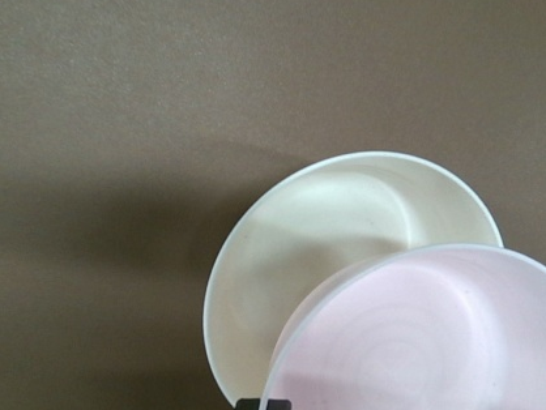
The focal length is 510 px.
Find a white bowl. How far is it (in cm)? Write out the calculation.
Pixel: (349, 209)
Edge pixels: (203, 329), (453, 174)
Span in the image = sqrt((453 - 203)^2 + (329 - 174)^2) = 294 px
True span ≈ 12.9 cm
Depth = focal length * true span / span in the image = 510 * 12.9 / 294 = 22.4 cm
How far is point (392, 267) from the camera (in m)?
0.187
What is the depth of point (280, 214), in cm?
22.1
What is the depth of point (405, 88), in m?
0.229
